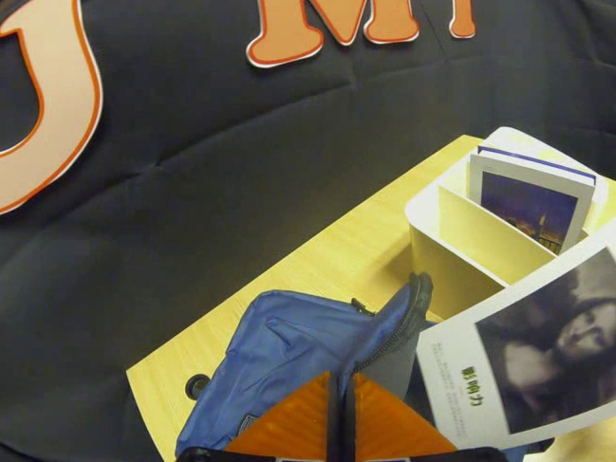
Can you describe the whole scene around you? A light wooden tabletop stands against a dark cloth backdrop that has large orange-edged letters on it. A blue bag lies on the table near your orange gripper, with a book showing a dark portrait and Chinese characters beside it. Behind the book is a cream-coloured holder with compartments, and books are standing in it.
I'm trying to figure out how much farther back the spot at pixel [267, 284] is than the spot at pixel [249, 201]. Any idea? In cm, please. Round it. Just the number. 10
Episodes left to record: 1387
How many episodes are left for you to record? There are 1387 episodes left to record.
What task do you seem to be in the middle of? Possibly packing or unpacking a bag
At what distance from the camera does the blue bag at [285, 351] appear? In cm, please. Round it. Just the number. 34
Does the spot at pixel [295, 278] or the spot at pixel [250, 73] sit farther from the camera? spot at pixel [295, 278]
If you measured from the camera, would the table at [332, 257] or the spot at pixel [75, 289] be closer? spot at pixel [75, 289]
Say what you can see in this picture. Your orange gripper is over a blue bag on a light wooden surface, next to a book with a face on its cover and a pale divided holder with more books in it.
